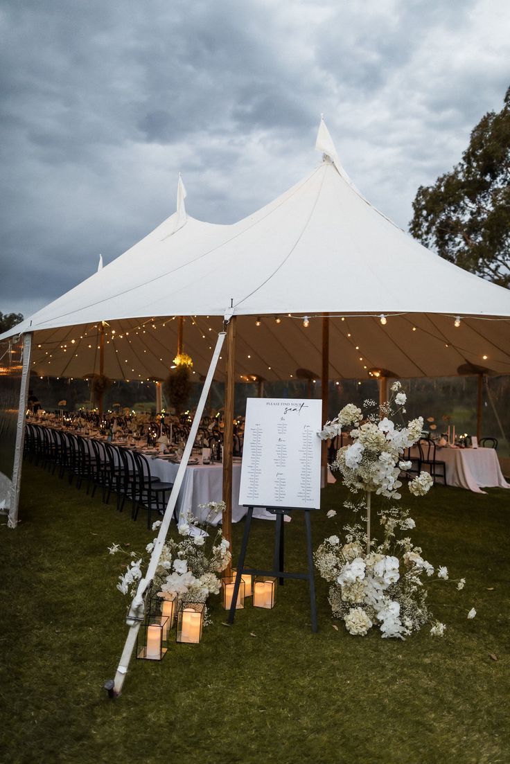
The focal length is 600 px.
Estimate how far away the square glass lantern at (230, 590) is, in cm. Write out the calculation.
Edge pixels: (234, 575), (225, 610)
Actual size ≈ 26.1 cm
Size in pixels = sqrt((234 - 225)^2 + (610 - 575)^2) = 36 px
Depth = focal length * actual size / size in pixels = 600 * 26.1 / 36 = 435.0 cm
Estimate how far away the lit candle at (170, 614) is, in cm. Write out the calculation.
Edge pixels: (169, 599), (168, 631)
Actual size ≈ 20.5 cm
Size in pixels = sqrt((169 - 168)^2 + (631 - 599)^2) = 32 px
Depth = focal length * actual size / size in pixels = 600 * 20.5 / 32 = 384.4 cm
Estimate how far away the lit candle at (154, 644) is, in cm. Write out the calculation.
Edge pixels: (155, 624), (153, 660)
Actual size ≈ 20.8 cm
Size in pixels = sqrt((155 - 153)^2 + (660 - 624)^2) = 36 px
Depth = focal length * actual size / size in pixels = 600 * 20.8 / 36 = 346.7 cm
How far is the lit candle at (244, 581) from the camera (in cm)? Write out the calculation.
Edge pixels: (233, 571), (252, 595)
Actual size ≈ 22.6 cm
Size in pixels = sqrt((252 - 233)^2 + (595 - 571)^2) = 31 px
Depth = focal length * actual size / size in pixels = 600 * 22.6 / 31 = 437.4 cm
